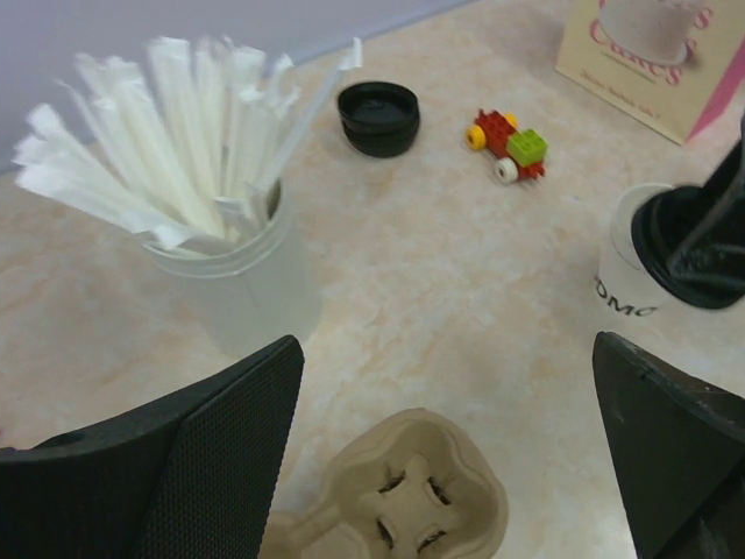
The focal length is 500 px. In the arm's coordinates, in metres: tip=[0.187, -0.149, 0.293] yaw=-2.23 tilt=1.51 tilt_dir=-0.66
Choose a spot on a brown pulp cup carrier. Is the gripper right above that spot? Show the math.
Brown pulp cup carrier: pixel (412, 501)
Where the gripper would land: (437, 519)
Offset right in the picture ≈ -0.017 m
Offset up in the picture ≈ 0.011 m
Picture right, in the arm's axes = (cos(yaw), sin(yaw)) = (cos(-2.23), sin(-2.23)) = (-0.612, -0.790)
Picture up, in the arm's axes = (-sin(yaw), cos(yaw)) = (0.790, -0.612)
Move = offset right × picture right + offset up × picture up = -0.017 × (-0.612, -0.790) + 0.011 × (0.790, -0.612) = (0.019, 0.007) m
Goal = tip + move = (0.187, -0.149) + (0.019, 0.007) = (0.206, -0.142) m
Distance to move = √(0.019² + 0.007²) = 0.02025 m
Lined up (within 0.02 m)? 0.02025 ≥ 0.02, so no
